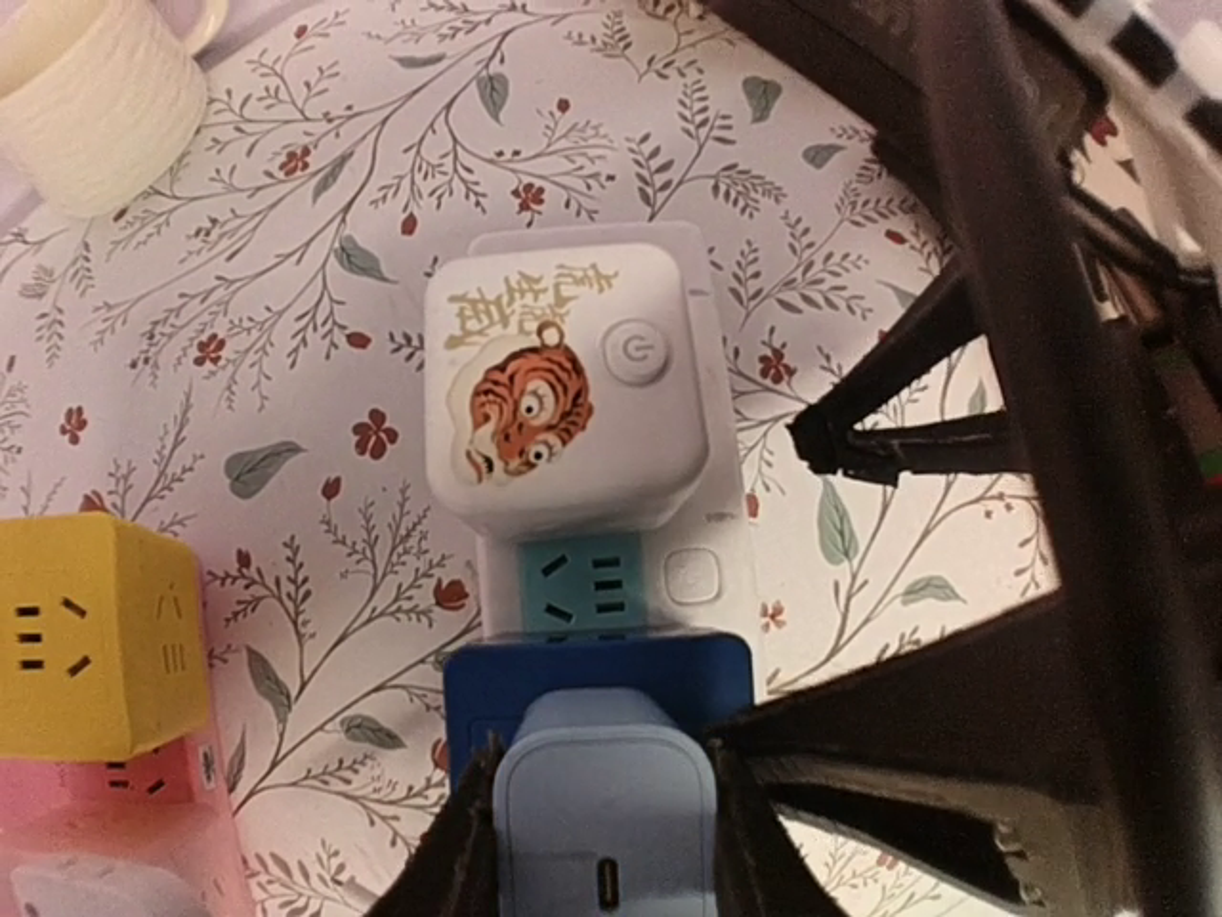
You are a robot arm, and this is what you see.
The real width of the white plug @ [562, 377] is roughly 5.4 centimeters.
